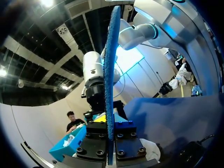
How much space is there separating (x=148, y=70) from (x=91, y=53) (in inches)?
87.06

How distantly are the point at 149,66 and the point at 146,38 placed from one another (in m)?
2.068

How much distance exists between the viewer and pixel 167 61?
6.679ft

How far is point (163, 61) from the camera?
205.1 centimetres

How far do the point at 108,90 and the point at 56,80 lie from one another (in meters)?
6.532

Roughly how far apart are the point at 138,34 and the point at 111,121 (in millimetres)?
408

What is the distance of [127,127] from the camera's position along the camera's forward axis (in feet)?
0.231

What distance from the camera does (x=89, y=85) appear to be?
0.260 m

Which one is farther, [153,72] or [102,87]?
[153,72]

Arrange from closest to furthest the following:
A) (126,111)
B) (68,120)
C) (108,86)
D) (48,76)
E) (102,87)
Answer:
(108,86)
(102,87)
(126,111)
(68,120)
(48,76)

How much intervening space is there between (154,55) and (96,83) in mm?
2621

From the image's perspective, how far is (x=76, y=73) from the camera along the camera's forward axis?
527.2 cm

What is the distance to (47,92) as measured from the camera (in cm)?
469.5

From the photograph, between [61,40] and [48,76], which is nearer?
[61,40]

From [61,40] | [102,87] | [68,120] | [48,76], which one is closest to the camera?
[102,87]

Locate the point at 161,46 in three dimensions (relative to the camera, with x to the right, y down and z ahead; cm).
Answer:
(37.3, -29.1, 39.5)

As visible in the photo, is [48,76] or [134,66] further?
[48,76]

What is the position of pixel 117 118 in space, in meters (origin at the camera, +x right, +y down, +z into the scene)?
(0.008, 0.046, 0.095)

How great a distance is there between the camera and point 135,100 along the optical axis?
0.843 m

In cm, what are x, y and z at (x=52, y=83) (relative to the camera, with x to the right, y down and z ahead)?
(-480.8, -21.4, 463.1)

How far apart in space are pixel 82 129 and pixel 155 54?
2799 millimetres

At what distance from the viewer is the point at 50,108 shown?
1768 mm

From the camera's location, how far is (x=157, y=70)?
2.072 m
